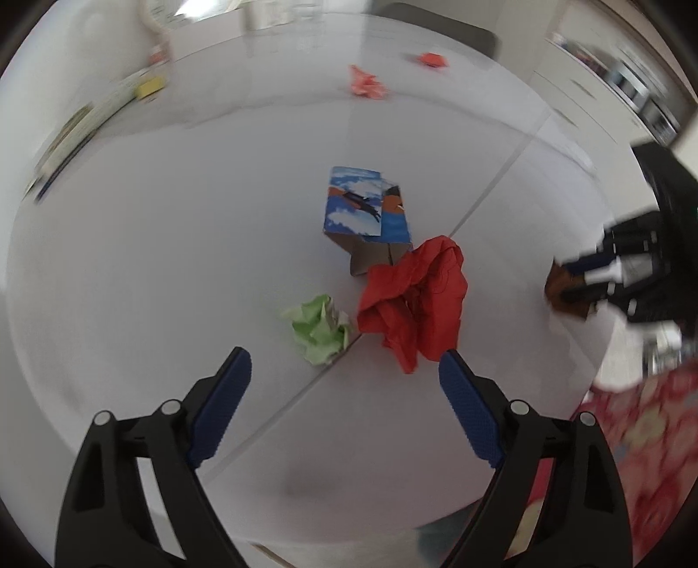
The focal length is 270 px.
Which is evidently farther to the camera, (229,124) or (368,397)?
(229,124)

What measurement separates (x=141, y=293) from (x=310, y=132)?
21.9 centimetres

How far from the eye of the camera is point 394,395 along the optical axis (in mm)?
160

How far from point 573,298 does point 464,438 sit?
0.469ft

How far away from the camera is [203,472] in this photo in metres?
0.126

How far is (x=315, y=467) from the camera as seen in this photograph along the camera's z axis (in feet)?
0.451

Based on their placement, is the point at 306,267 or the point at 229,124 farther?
the point at 229,124

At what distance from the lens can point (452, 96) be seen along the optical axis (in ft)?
1.051

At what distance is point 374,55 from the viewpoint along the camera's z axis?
14.16 inches

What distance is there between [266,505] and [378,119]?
37.1cm

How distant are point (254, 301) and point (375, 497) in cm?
15.5

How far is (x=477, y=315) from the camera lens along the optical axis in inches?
7.31

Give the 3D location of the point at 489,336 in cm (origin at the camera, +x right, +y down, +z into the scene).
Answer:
(11.1, 4.0, 18.1)

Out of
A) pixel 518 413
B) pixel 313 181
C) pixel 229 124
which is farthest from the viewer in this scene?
pixel 229 124

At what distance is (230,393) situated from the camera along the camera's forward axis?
0.288 feet

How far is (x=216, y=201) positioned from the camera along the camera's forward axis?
0.202m

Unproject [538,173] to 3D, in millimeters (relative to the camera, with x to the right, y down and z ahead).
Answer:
(266, -151, 272)

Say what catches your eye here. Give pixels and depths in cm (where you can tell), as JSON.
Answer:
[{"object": "blue printed carton", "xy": [367, 206], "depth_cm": 14.1}, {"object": "yellow block", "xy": [148, 88]}, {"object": "crumpled red wrapper", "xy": [415, 299], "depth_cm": 14.8}, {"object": "brown wrapper", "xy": [558, 289], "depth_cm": 16.7}, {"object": "crumpled green paper ball", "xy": [321, 329], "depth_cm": 15.2}]
